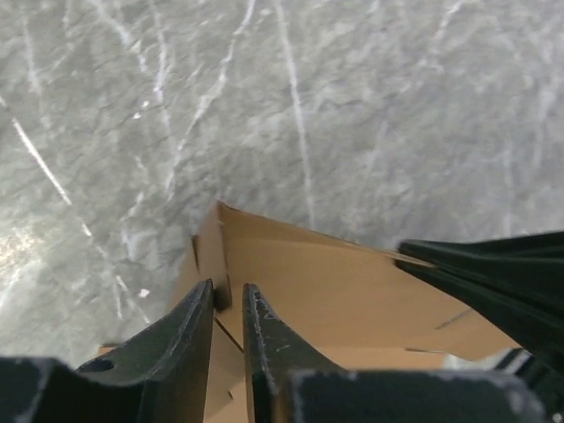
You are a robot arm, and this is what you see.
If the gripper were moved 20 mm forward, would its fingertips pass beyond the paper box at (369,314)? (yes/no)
no
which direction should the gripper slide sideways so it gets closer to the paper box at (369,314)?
right
